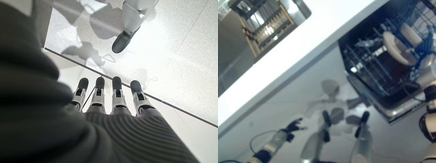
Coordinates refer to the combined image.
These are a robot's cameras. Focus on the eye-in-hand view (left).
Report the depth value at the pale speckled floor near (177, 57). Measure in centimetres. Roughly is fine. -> Roughly 51 centimetres
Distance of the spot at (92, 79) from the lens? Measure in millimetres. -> Roughly 434 millimetres
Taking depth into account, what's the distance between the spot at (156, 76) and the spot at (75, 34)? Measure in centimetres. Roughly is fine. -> Roughly 50 centimetres
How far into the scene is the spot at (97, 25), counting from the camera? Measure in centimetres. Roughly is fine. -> Roughly 53 centimetres
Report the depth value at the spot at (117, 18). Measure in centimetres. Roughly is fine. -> Roughly 50 centimetres
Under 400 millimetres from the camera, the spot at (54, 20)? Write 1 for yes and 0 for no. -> 0
